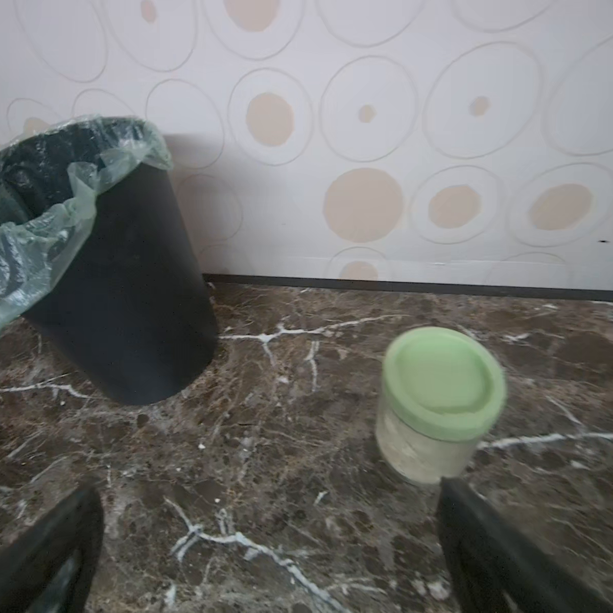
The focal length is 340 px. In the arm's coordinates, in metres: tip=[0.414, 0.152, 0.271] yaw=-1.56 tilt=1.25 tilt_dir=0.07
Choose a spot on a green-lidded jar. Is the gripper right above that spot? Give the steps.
Green-lidded jar: pixel (441, 404)
Spot straight below the gripper: (324, 610)
Offset right in the image ≈ 0.096 m
Offset up in the image ≈ 0.090 m
Image right, in the arm's axes = (cos(yaw), sin(yaw)) = (cos(-1.56), sin(-1.56)) = (0.011, -1.000)
Image up, in the arm's axes = (-sin(yaw), cos(yaw)) = (1.000, 0.011)
Move = offset right · image right + offset up · image up = 0.096 · (0.011, -1.000) + 0.090 · (1.000, 0.011) = (0.091, -0.095) m
Goal = tip + move = (0.414, 0.152) + (0.091, -0.095) = (0.505, 0.057) m
Length of the move = √(0.091² + (-0.095)²) = 0.132 m
Lined up (within 0.02 m)? 0.132 ≥ 0.02, so no
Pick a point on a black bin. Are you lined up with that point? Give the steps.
Black bin: pixel (126, 317)
Spot straight below the gripper: (324, 610)
Offset right in the image ≈ -0.163 m
Offset up in the image ≈ 0.193 m
Image right, in the arm's axes = (cos(yaw), sin(yaw)) = (cos(-1.56), sin(-1.56)) = (0.011, -1.000)
Image up, in the arm's axes = (-sin(yaw), cos(yaw)) = (1.000, 0.011)
Move = offset right · image right + offset up · image up = -0.163 · (0.011, -1.000) + 0.193 · (1.000, 0.011) = (0.191, 0.165) m
Goal = tip + move = (0.414, 0.152) + (0.191, 0.165) = (0.605, 0.317) m
Length of the move = √(0.191² + 0.165²) = 0.252 m
Lined up (within 0.02 m)? 0.252 ≥ 0.02, so no
